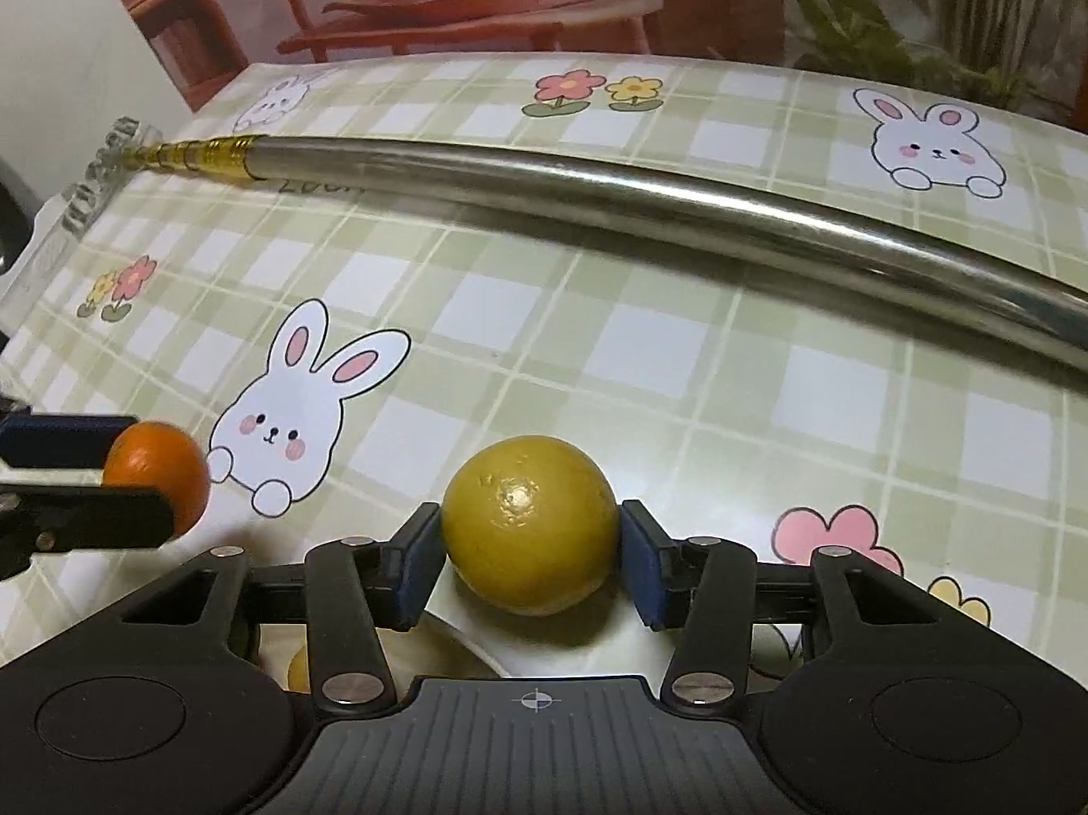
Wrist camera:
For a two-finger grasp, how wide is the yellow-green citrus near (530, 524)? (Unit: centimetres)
4.1 centimetres.
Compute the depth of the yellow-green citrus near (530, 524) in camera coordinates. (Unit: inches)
4.9 inches.
